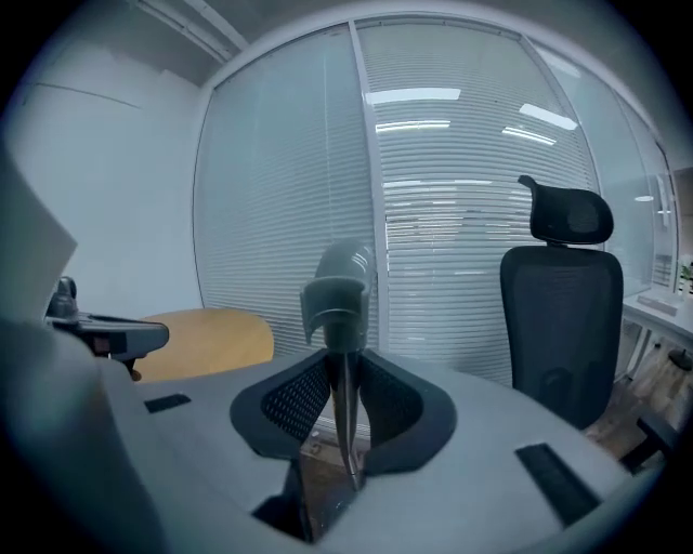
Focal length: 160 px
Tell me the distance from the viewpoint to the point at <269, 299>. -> 64.0 cm
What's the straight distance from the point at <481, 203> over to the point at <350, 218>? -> 41.7 cm
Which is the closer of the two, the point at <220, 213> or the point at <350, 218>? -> The point at <350, 218>
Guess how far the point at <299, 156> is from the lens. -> 52.1 cm
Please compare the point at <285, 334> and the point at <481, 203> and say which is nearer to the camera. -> The point at <481, 203>
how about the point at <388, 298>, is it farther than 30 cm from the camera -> Yes
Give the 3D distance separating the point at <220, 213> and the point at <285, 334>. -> 66.6 cm
